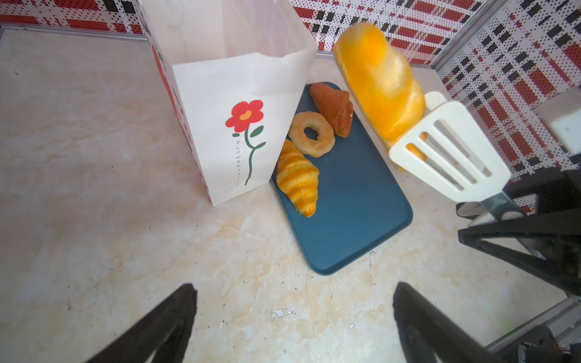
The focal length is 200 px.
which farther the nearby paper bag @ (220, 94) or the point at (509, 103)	point at (509, 103)
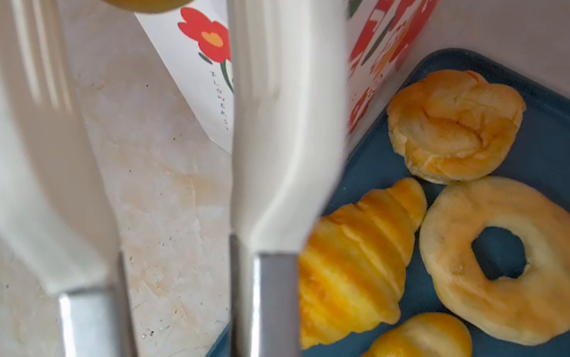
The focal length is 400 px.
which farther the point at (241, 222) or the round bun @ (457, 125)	round bun @ (457, 125)
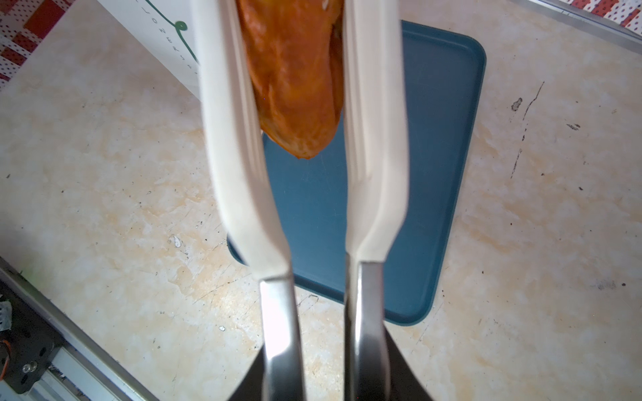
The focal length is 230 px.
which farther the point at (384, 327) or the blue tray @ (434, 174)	blue tray @ (434, 174)
